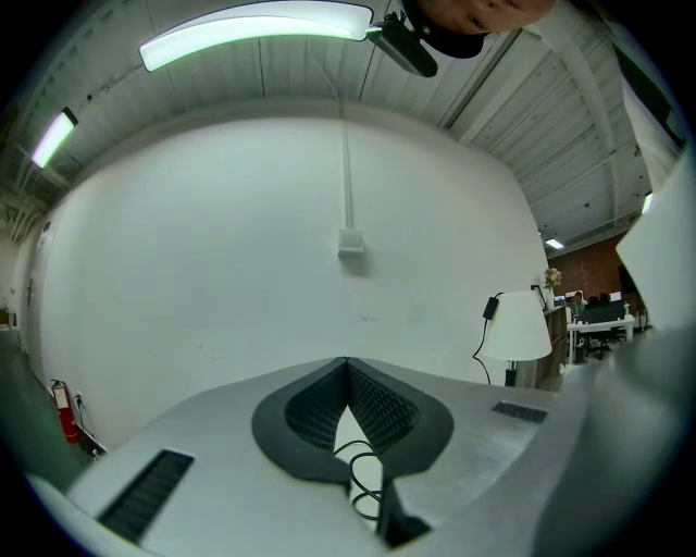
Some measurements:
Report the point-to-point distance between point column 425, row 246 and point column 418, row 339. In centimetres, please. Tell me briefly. About 37.3 centimetres apart.
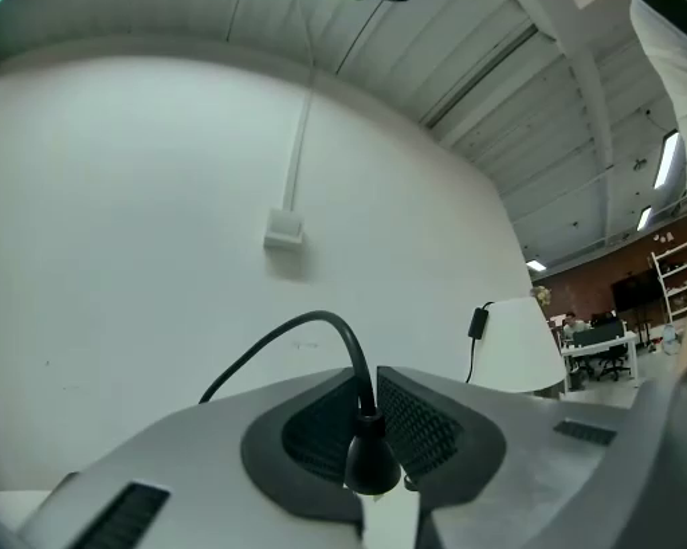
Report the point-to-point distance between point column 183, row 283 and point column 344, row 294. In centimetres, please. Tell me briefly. About 35.9 centimetres apart.
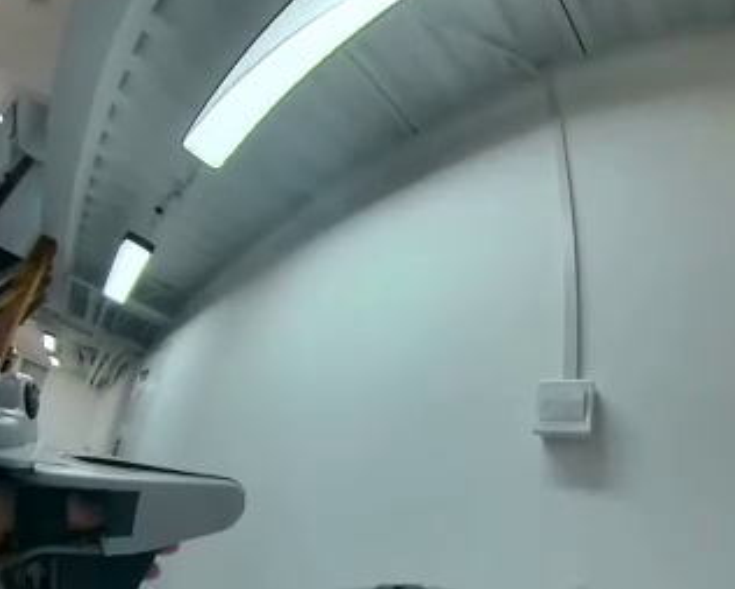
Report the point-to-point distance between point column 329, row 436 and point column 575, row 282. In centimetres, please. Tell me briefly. About 63.3 centimetres apart.
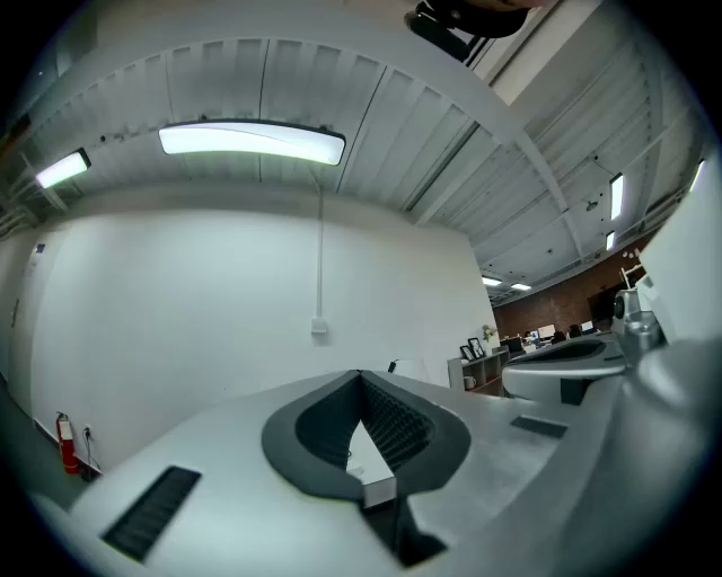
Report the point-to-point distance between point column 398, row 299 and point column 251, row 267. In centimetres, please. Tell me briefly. About 102.1 centimetres apart.
